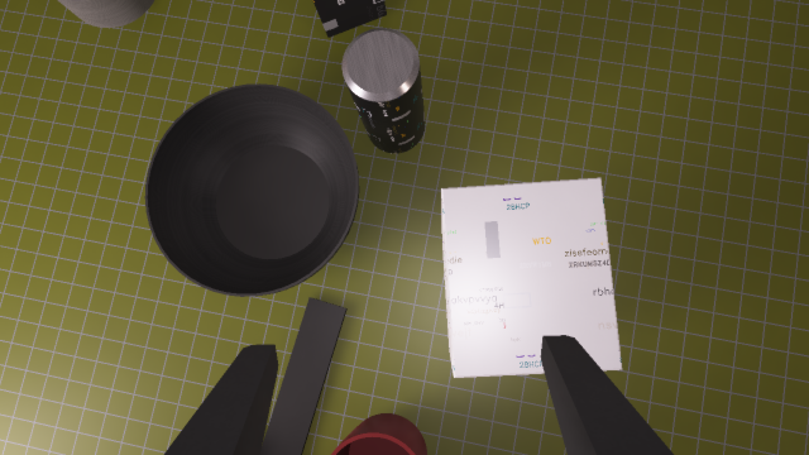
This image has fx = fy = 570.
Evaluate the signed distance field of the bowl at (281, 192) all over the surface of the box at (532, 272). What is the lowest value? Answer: 2.7 inches.
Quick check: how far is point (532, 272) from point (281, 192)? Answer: 11.8 inches.
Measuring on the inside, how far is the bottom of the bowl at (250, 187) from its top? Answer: 2.3 inches.
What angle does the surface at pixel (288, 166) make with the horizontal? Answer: 0°.
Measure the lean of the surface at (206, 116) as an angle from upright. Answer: 18°.
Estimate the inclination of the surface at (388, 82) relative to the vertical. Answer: 90°.
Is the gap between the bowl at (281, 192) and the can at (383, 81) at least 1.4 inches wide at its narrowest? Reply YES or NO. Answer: NO.
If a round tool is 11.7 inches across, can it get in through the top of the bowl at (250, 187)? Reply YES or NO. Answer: NO.
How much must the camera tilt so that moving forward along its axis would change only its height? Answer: 10°.
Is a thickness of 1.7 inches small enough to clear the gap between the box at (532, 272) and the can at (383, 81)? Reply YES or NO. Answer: YES.
